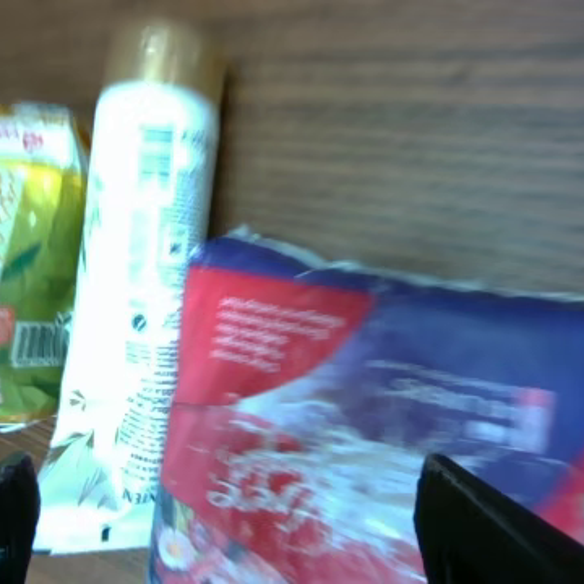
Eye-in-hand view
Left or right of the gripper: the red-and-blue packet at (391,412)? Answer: right
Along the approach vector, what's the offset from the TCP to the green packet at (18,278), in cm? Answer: 12.0
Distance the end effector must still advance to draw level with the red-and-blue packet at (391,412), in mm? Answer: 46
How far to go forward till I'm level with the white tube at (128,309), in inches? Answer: 3.9
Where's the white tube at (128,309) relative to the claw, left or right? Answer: left
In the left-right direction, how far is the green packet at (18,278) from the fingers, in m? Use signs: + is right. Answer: -0.082
